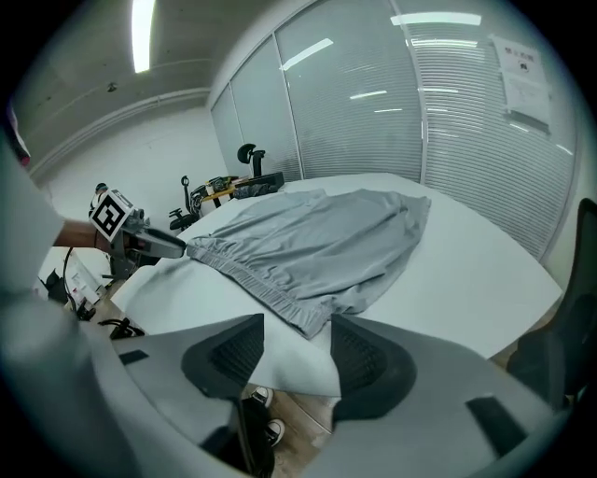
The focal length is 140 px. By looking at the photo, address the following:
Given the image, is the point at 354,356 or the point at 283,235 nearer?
the point at 354,356

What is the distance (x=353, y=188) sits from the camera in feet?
1.727

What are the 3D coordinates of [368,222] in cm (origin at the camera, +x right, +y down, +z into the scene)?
(13.0, -3.7, 24.3)

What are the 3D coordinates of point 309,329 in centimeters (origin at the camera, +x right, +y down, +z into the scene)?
(1.0, 7.7, 11.4)

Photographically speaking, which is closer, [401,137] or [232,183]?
[401,137]

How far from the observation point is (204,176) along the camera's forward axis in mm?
2437

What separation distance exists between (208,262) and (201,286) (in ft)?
0.177

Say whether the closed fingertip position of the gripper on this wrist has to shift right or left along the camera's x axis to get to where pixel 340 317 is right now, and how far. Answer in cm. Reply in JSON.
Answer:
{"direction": "right", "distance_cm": 3.6}

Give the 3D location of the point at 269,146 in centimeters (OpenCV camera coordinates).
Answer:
(-35.5, -117.3, 149.9)

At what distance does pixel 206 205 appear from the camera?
2.656 metres

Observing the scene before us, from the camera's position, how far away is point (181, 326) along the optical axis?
134 millimetres

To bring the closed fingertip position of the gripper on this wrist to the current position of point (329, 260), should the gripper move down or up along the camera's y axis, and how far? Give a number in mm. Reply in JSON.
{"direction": "up", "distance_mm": 30}

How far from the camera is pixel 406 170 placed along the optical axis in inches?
29.48

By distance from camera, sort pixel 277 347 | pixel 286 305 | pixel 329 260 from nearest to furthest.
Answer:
pixel 277 347
pixel 286 305
pixel 329 260

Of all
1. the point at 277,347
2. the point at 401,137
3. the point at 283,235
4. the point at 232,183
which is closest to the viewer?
the point at 277,347

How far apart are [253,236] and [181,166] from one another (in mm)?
3185

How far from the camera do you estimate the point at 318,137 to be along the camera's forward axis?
1.062 metres

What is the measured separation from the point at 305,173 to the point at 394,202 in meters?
1.231

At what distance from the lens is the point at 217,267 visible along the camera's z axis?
0.220m

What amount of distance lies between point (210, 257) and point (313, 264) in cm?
19.7

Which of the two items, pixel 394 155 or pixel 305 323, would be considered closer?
pixel 305 323

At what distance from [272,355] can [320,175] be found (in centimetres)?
140.0

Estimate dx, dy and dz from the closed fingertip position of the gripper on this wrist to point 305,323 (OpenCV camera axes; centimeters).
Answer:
(1.3, 2.0, 1.0)

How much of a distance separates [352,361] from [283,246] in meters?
0.188

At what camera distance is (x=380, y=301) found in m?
0.130

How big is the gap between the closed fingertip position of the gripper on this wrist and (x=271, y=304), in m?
0.043

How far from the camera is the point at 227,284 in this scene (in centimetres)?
19.2
